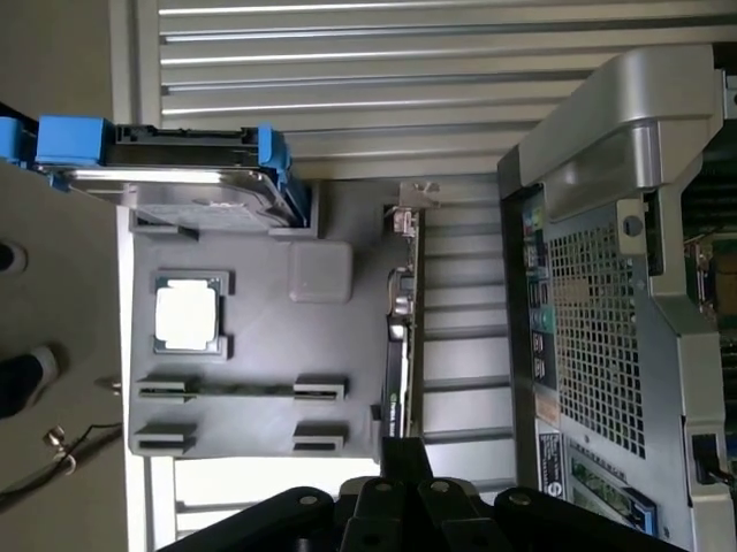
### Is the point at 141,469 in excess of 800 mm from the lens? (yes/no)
No

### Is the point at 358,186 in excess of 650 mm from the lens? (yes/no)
No

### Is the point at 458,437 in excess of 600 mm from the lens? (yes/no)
No

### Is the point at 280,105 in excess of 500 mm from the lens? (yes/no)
No

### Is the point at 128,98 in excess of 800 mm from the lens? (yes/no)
No

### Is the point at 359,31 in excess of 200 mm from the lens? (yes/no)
Yes

